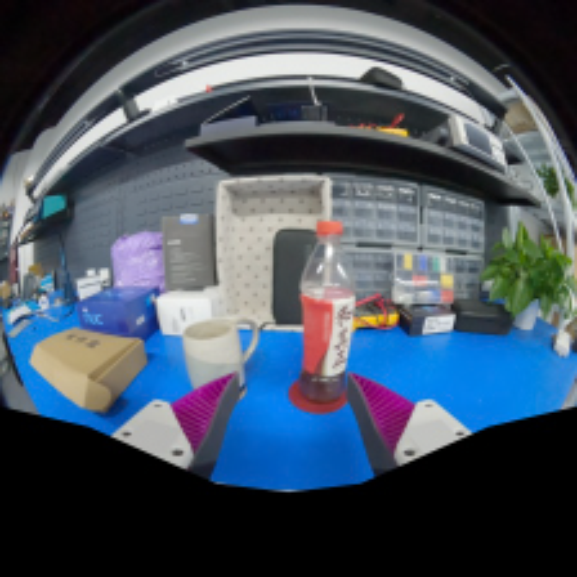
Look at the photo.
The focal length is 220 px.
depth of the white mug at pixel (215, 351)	246 mm
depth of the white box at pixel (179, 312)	461 mm
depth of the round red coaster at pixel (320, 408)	263 mm
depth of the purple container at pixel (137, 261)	518 mm
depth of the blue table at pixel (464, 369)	302 mm
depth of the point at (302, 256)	467 mm
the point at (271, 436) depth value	218 mm
